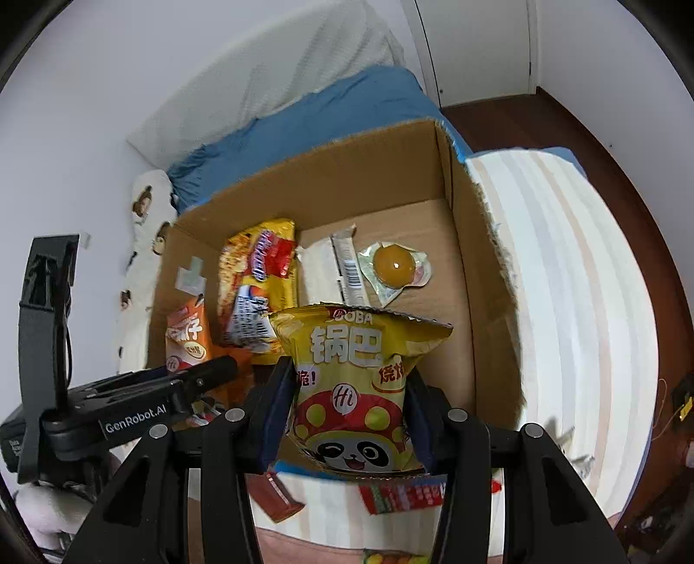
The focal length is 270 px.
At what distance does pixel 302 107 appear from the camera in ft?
3.462

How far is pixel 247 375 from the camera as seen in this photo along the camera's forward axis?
277mm

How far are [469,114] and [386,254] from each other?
5.584 ft

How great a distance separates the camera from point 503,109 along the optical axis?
122.1 cm

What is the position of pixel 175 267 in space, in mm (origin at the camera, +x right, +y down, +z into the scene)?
(-220, -35, 298)

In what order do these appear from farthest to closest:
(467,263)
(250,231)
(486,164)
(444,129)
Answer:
(250,231), (486,164), (467,263), (444,129)

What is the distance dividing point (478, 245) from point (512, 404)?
11.0 centimetres

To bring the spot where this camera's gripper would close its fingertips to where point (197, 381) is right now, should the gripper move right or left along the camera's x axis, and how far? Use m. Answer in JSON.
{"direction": "left", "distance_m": 0.098}

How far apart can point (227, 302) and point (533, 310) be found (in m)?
0.324

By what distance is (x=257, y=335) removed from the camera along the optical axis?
27.9 cm

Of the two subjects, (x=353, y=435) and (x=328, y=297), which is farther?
(x=328, y=297)

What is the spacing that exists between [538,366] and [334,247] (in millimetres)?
230

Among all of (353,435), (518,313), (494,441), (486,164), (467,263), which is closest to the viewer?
(494,441)

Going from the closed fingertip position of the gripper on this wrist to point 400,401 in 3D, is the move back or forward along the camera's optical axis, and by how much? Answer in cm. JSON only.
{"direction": "back", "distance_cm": 3.9}

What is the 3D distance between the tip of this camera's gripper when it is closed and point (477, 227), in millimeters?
128

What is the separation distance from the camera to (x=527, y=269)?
0.691 ft

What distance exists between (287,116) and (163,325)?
1.198 metres

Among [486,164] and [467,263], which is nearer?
[467,263]

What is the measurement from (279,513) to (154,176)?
157.4 cm

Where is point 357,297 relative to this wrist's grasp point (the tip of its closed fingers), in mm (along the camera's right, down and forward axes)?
(12, -33, 130)

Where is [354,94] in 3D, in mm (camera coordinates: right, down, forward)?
(46, -878, 944)

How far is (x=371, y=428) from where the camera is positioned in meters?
0.087

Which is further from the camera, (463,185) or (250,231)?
(250,231)

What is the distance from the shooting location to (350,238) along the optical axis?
0.958ft

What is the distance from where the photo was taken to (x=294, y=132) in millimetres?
1007

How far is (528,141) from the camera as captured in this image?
43.41 inches

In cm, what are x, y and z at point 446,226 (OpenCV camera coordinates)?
(10.7, -7.1, 26.0)
